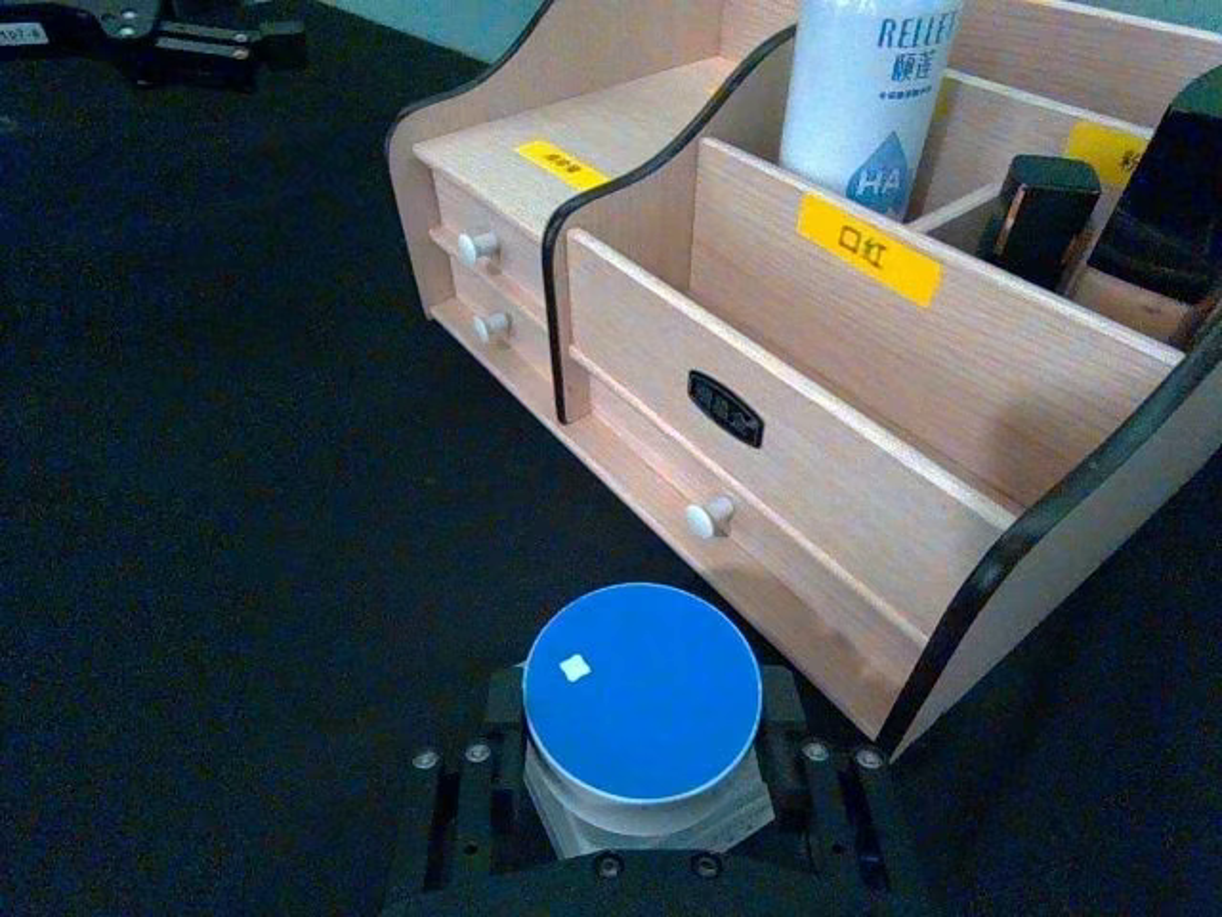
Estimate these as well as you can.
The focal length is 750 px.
**Judging by the image, how wide do you think the blue lid seen at (642, 688) is? Roughly is fine.**
About 5 cm across.

**which one is more distant the blue lid seen at (642, 688) or the white bottle seen at (867, 56)**
The white bottle is further away.

